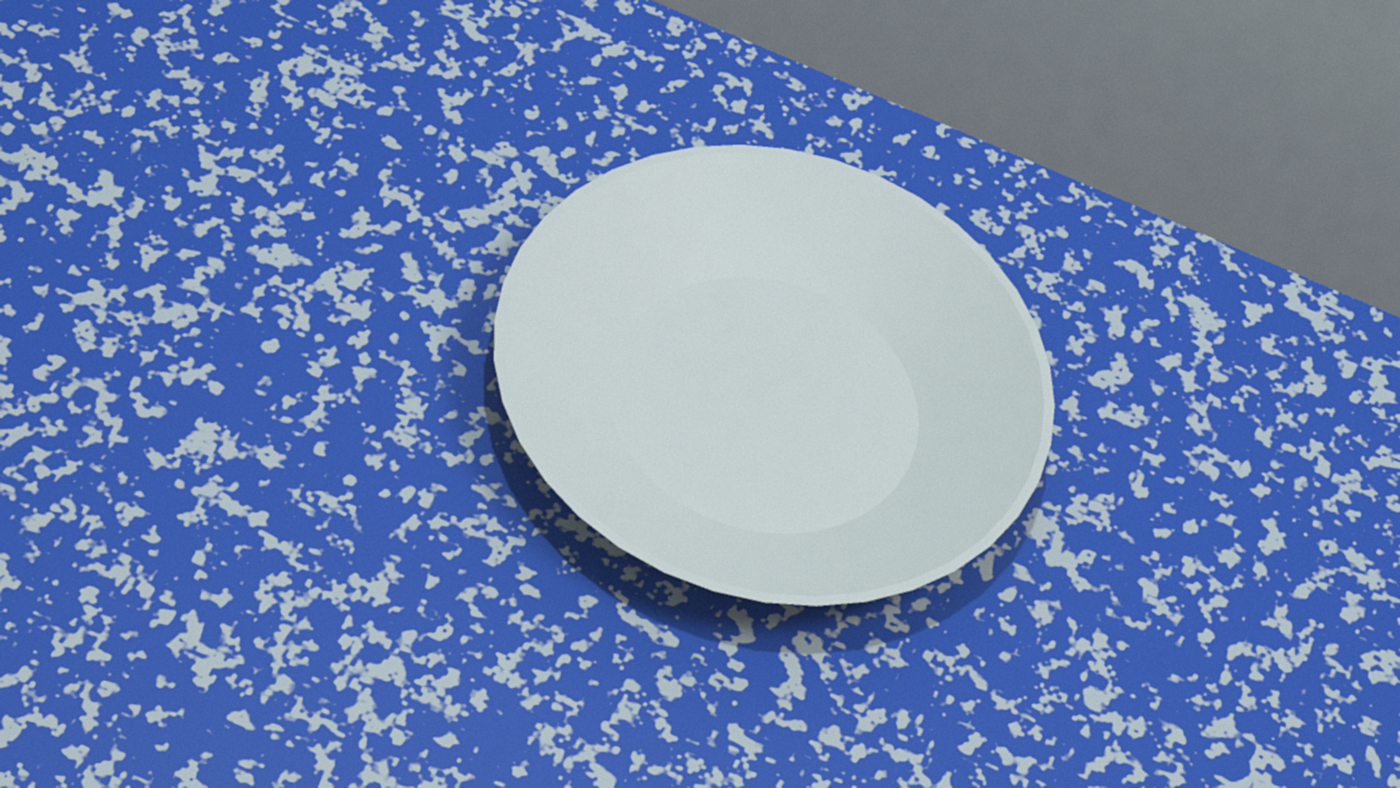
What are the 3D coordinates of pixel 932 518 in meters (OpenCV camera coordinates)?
(0.065, 0.035, 0.885)

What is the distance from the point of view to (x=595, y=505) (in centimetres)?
85.9

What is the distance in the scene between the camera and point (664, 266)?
928 millimetres

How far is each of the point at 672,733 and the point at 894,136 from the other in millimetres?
232

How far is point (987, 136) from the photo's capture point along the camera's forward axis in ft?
3.891

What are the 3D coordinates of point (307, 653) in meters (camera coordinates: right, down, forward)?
(-0.104, 0.069, 0.839)

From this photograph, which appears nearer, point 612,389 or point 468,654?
point 468,654

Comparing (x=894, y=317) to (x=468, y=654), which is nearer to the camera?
(x=468, y=654)

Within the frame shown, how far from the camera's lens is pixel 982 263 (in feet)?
3.055

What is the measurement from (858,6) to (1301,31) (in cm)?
16.6

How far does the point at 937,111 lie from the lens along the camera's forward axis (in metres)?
1.187

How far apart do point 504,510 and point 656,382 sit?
0.063 m

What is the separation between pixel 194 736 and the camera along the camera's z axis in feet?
2.685

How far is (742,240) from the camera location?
36.92 inches

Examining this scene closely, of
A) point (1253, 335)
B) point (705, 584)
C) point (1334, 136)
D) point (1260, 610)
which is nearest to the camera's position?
point (705, 584)

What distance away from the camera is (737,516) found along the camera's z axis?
34.82 inches

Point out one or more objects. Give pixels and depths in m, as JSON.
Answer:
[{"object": "plate", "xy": [773, 375], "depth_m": 0.916}]

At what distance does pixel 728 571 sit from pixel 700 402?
0.068 metres
